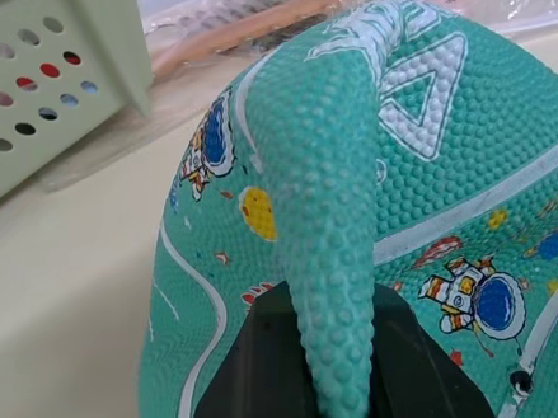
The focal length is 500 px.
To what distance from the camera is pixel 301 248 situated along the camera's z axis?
65 millimetres

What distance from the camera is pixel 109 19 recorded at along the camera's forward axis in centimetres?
32.9

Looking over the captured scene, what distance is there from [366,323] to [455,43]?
0.07 metres

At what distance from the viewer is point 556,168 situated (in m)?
0.12

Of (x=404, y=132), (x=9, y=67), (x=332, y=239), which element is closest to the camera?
(x=332, y=239)

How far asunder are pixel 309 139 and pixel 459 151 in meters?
0.05

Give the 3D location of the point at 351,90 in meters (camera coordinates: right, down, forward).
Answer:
(0.011, -0.017, 0.075)

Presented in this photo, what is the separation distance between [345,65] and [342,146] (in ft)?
0.05

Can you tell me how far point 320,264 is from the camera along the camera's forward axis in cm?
6.3

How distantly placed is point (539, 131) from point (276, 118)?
0.237 feet

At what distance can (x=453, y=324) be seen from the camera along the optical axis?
4.95 inches

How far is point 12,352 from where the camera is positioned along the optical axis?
232 millimetres

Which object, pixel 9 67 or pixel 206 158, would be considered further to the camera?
pixel 9 67

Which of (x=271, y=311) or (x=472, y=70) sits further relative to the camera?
(x=472, y=70)

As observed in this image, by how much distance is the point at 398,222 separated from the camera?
0.10m

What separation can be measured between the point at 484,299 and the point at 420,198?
0.04 metres

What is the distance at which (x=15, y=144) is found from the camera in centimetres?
29.3

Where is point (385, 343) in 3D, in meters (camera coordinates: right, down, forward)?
(0.014, 0.018, 0.066)

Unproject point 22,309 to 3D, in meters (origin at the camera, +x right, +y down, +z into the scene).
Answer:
(-0.132, 0.052, 0.252)

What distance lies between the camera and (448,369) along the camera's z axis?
0.06 meters

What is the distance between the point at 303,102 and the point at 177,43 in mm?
419

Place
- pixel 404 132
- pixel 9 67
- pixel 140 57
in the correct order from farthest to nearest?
pixel 140 57, pixel 9 67, pixel 404 132

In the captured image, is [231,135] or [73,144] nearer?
[231,135]
